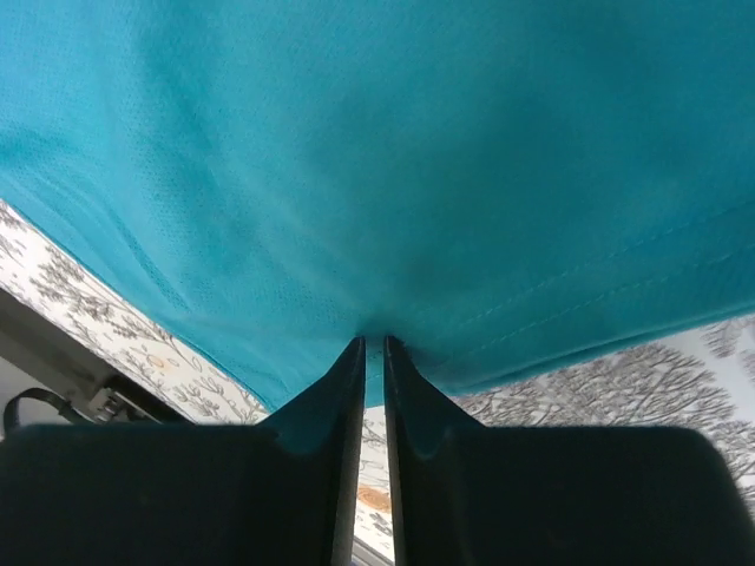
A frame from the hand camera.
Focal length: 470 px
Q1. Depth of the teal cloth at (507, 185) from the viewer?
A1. 9.8 centimetres

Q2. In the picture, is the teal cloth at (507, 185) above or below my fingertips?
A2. above

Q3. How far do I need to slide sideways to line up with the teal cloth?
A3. right 2.9 centimetres

